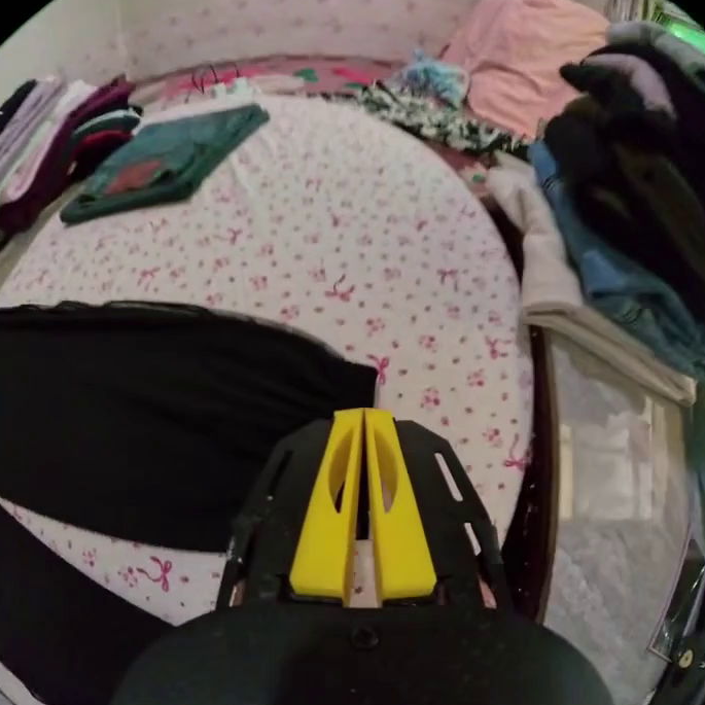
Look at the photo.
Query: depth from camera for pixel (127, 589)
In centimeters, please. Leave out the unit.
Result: 12.4
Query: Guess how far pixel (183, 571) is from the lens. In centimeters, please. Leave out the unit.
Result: 14.0
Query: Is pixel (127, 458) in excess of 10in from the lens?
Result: no
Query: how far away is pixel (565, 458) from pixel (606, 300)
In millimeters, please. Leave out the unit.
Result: 136
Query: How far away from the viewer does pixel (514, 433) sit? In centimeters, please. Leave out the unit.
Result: 21.3
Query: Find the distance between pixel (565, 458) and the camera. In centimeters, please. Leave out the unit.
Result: 18.2
